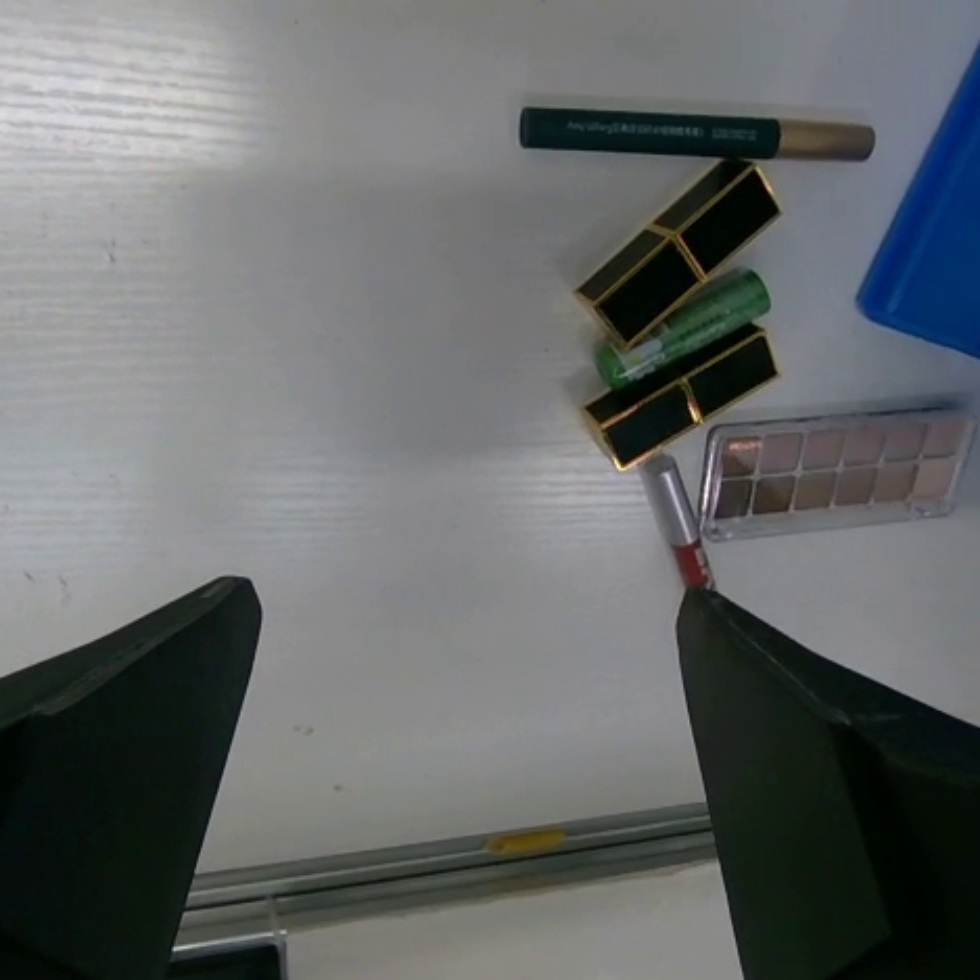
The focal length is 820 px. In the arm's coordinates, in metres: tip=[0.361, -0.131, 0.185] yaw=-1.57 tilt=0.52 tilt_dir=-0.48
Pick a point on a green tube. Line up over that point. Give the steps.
Green tube: at (734, 297)
Spot straight below the gripper: (363, 365)
Error right in the image ≈ 0.136 m
Error up in the image ≈ 0.022 m
Image right, in the arm's axes = (cos(yaw), sin(yaw)) = (cos(-1.57), sin(-1.57)) = (0.001, -1.000)
Image up, in the arm's axes = (-sin(yaw), cos(yaw)) = (1.000, 0.001)
Move = error right * image right + error up * image up = 0.136 * (0.001, -1.000) + 0.022 * (1.000, 0.001) = (0.022, -0.136) m
Goal = tip + move = (0.361, -0.131) + (0.022, -0.136) = (0.383, -0.267) m
Length of the move = sqrt(0.022^2 + (-0.136)^2) = 0.138 m
Already lined up (within 0.02 m)? 0.138 >= 0.02, so no
